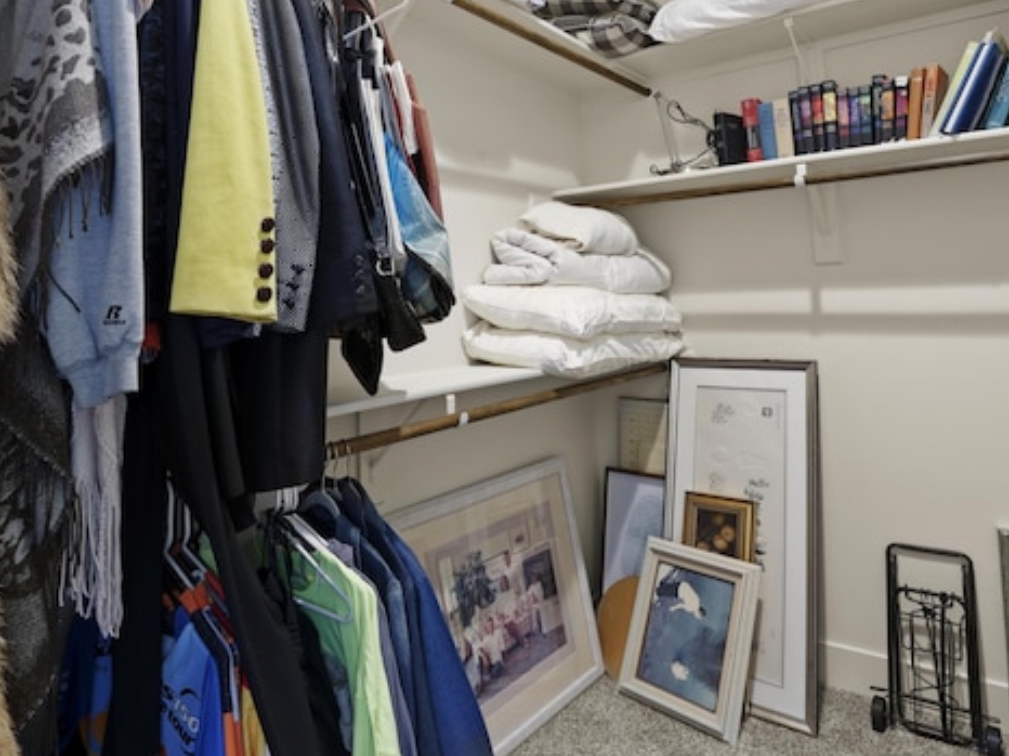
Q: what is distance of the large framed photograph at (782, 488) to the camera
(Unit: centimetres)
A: 242.1 cm
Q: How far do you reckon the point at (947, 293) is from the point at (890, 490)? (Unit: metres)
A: 0.605 m
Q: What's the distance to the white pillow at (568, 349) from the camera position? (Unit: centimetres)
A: 218.4 cm
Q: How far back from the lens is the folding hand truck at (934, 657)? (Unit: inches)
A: 88.8 in
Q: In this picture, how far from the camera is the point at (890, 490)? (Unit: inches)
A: 94.3 in
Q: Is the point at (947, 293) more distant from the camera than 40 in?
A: Yes
